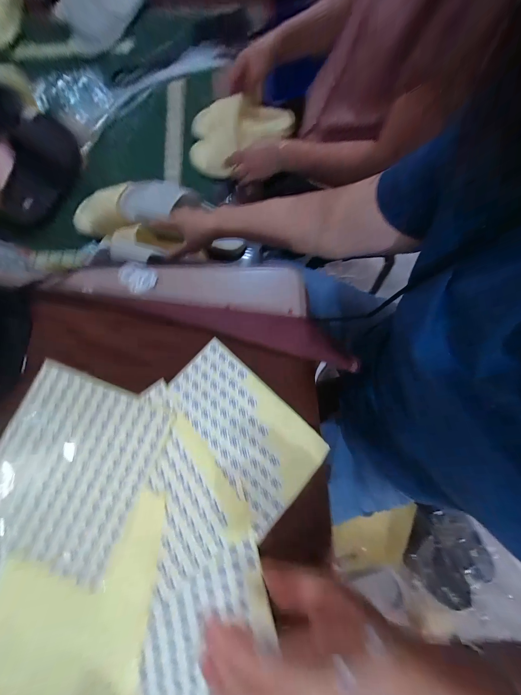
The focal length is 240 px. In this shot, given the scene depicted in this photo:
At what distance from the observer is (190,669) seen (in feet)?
0.690

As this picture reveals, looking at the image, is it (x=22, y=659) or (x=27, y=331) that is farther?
(x=27, y=331)

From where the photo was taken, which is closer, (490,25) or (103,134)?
(490,25)

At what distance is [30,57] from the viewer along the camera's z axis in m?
0.759

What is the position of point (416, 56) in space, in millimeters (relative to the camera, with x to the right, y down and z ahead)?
(215, -401, 334)

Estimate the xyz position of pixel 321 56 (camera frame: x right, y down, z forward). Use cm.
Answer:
(20.2, -96.3, 79.8)

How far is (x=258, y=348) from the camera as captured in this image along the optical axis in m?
0.263

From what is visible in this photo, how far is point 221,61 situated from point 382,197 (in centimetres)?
85.8

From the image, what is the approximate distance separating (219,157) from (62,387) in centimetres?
80.3

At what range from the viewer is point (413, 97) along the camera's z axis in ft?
1.215

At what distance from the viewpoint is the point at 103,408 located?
0.830 feet

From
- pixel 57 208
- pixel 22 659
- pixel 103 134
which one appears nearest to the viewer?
pixel 22 659

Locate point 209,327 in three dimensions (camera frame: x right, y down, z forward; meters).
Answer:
(-0.056, -0.022, 0.266)

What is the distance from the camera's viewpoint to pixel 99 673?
20.3cm

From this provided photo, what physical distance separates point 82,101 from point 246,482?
103.5 cm

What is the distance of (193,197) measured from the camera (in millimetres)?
547

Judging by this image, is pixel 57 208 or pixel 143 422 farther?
pixel 57 208

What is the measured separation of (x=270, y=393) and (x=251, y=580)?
0.549 feet

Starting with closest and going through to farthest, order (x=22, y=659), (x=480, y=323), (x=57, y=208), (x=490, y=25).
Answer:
(x=480, y=323) < (x=22, y=659) < (x=490, y=25) < (x=57, y=208)

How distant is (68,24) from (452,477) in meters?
1.784

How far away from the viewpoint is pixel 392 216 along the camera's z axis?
257mm

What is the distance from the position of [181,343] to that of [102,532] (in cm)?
19.5

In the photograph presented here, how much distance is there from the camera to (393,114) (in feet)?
1.299
